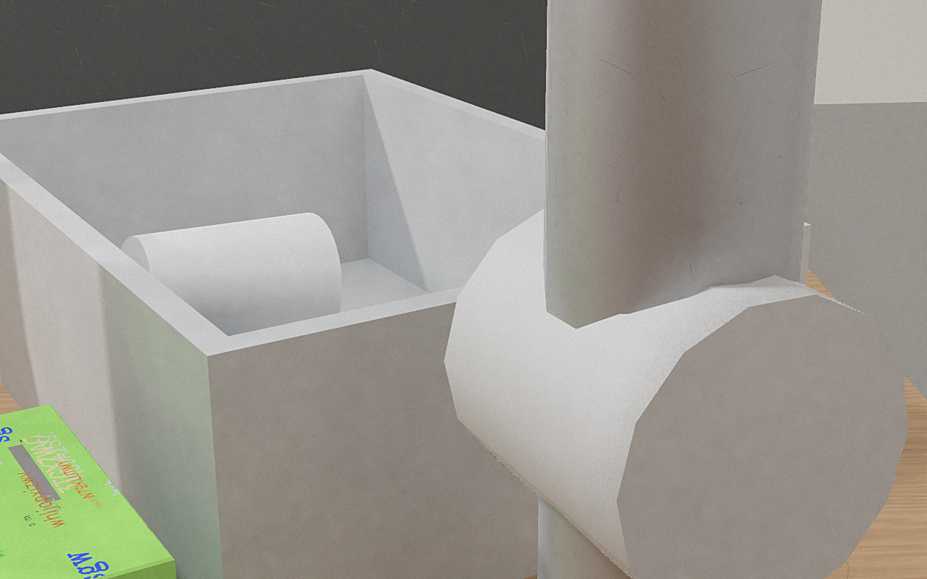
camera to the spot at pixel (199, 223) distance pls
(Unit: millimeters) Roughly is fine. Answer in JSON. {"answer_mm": 853}
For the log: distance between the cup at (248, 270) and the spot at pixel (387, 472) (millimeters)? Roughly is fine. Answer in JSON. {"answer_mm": 159}
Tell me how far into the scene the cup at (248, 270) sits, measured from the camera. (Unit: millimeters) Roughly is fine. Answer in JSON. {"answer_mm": 639}
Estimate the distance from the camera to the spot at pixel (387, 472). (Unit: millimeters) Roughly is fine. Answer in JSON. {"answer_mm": 515}
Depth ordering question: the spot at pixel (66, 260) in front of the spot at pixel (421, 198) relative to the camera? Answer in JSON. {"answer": true}
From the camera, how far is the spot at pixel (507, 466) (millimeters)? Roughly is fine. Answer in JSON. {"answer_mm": 440}
